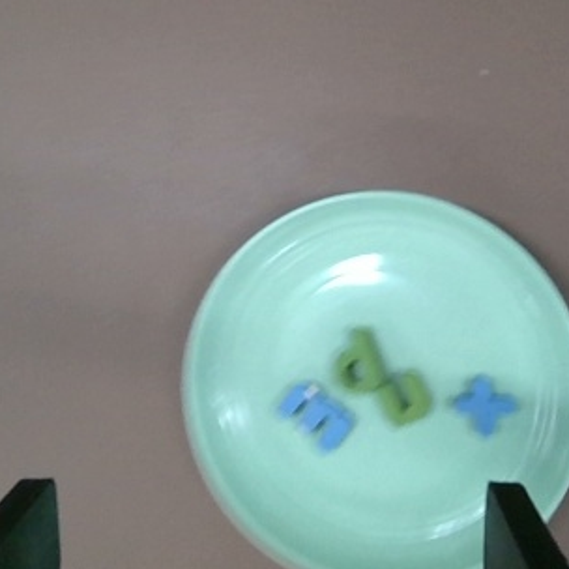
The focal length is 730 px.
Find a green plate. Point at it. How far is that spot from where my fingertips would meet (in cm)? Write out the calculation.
Where the fingertips would meet: at (271, 521), depth ~ 16.4 cm
Green plate: at (375, 515), depth ~ 37.7 cm
Forward = object depth - fingertip depth = 37.7 - 16.4 = 21.3 cm
Right of the fingertips ~ 4.1 cm
Down from the fingertips ~ 7.7 cm
Straight-line distance = sqrt(forward**2 + right**2 + down**2) = sqrt(21.3**2 + 4.1**2 + 7.7**2) = 23.0 cm
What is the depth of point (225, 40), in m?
0.397
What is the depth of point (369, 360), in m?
0.370
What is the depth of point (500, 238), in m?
0.344
